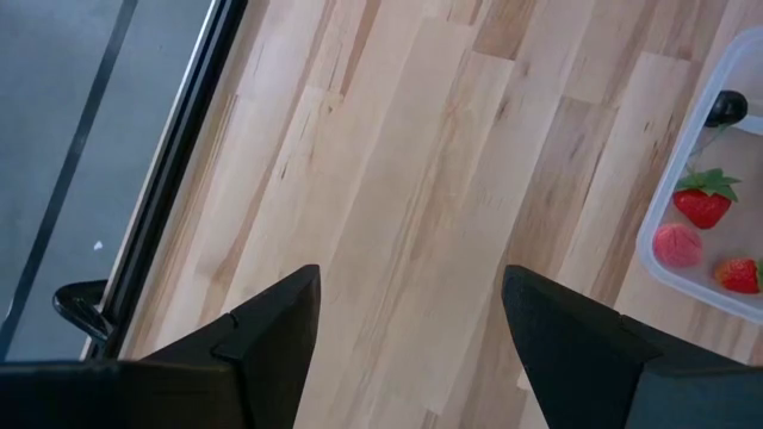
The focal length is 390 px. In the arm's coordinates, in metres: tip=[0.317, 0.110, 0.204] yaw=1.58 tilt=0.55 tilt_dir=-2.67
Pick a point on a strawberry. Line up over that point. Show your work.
Strawberry: pixel (703, 197)
Where the gripper would land: (467, 275)
Error right in the picture ≈ 0.157 m
Error up in the picture ≈ 0.053 m
Picture right, in the arm's axes = (cos(yaw), sin(yaw)) = (cos(1.58), sin(1.58)) = (-0.009, 1.000)
Picture up, in the arm's axes = (-sin(yaw), cos(yaw)) = (-1.000, -0.009)
Move = error right × picture right + error up × picture up = 0.157 × (-0.009, 1.000) + 0.053 × (-1.000, -0.009) = (-0.054, 0.157) m
Goal = tip + move = (0.317, 0.110) + (-0.054, 0.157) = (0.263, 0.267) m
Length of the move = √((-0.054)² + 0.157²) = 0.166 m
Lined up to begin with (within 0.02 m)? 0.166 ≥ 0.02, so no
